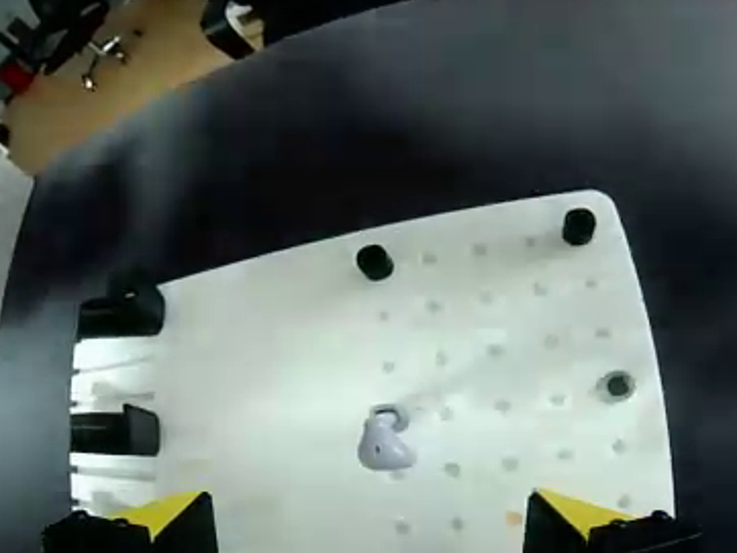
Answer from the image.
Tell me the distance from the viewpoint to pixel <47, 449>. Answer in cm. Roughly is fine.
22 cm from the camera.

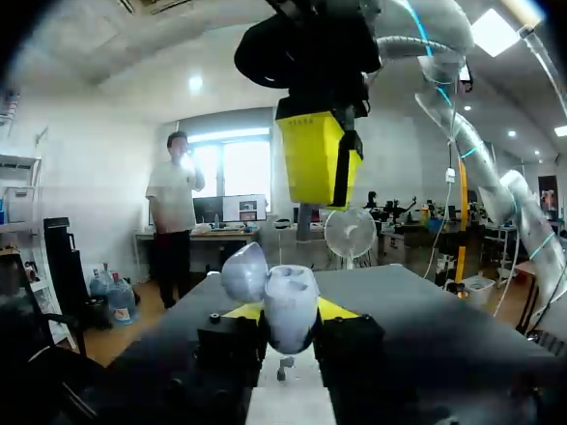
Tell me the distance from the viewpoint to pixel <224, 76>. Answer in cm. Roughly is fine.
199 cm from the camera.

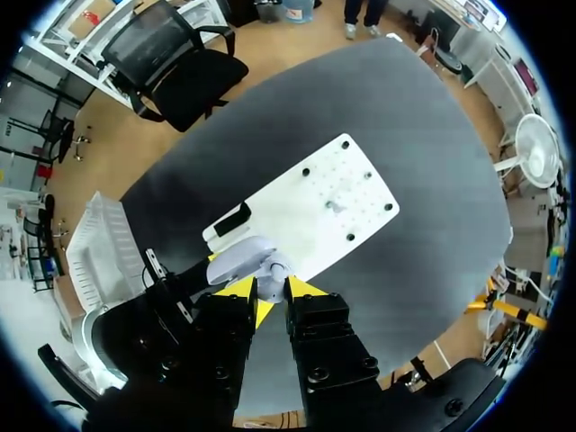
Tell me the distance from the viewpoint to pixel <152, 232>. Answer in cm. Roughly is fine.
33 cm from the camera.

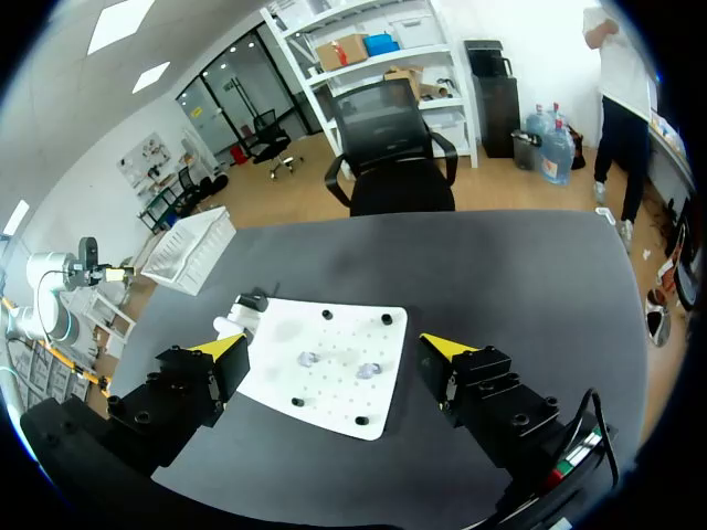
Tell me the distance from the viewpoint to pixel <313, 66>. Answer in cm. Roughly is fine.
132 cm from the camera.

